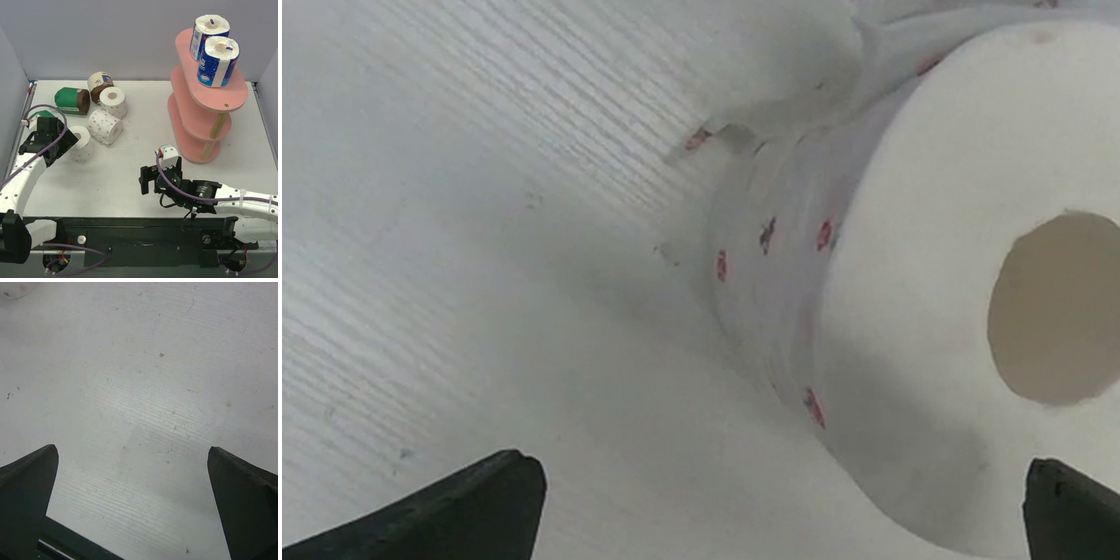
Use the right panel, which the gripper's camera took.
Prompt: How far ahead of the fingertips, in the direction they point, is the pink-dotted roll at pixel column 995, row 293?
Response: Around 1.5 in forward.

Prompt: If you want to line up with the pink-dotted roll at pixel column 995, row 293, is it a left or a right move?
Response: I'm going with right.

